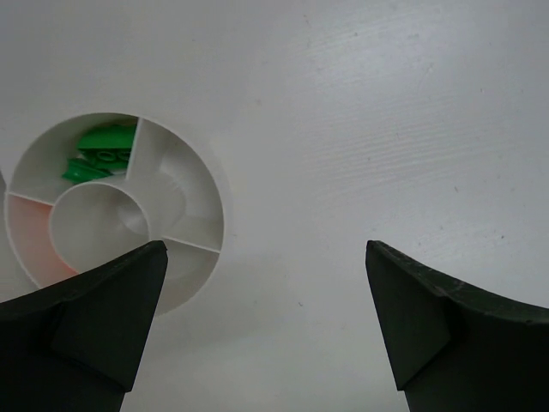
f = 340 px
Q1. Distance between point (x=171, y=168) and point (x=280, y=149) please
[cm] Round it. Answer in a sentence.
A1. The distance from point (x=171, y=168) to point (x=280, y=149) is 10 cm.

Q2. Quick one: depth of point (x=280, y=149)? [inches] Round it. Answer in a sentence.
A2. The camera sees point (x=280, y=149) at a depth of 12 in.

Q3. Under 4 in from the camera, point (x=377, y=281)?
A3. Nope.

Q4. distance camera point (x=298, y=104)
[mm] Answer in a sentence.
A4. The camera sees point (x=298, y=104) at a depth of 307 mm.

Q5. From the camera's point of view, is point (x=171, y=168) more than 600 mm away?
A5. Nope.

